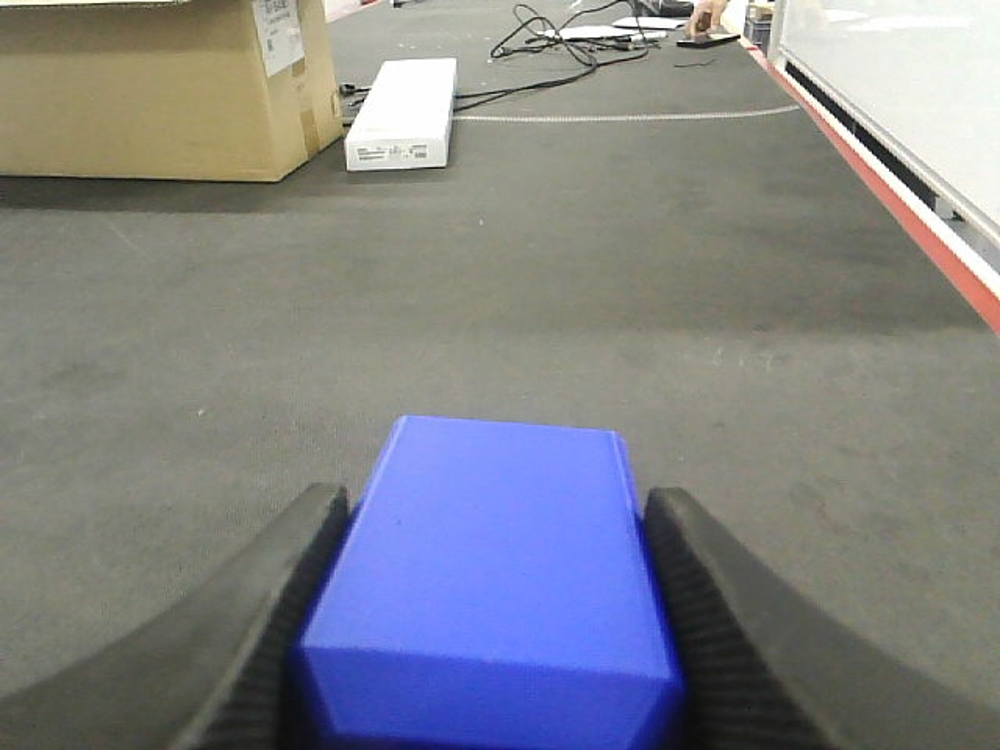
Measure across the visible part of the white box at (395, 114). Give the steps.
Real size ≈ 14.3 cm
Opposite edges: (358, 114), (450, 114)
Size in pixels = 450 − 358 = 92 px
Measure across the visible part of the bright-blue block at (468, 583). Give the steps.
Real size ≈ 4.3 cm
Opposite edges: (328, 582), (654, 585)
Size in pixels = √((654 − 328)² + (585 − 582)²) = 326 px
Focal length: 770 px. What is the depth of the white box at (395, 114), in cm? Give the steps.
Distance = focal length × real size ÷ size in pixels = 770 × 14.3 ÷ 92 = 119.7 cm
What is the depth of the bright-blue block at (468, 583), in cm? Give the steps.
Distance = focal length × real size ÷ size in pixels = 770 × 4.3 ÷ 326 = 10.2 cm
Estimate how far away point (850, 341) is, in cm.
63.7
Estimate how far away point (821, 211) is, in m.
0.887
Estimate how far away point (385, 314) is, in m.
0.714
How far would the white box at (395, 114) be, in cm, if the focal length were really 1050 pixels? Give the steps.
Distance = focal length × real size ÷ size in pixels = 1050 × 14.3 ÷ 92 = 163.2 cm
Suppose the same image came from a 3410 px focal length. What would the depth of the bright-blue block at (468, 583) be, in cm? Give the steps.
Distance = focal length × real size ÷ size in pixels = 3410 × 4.3 ÷ 326 = 45.0 cm
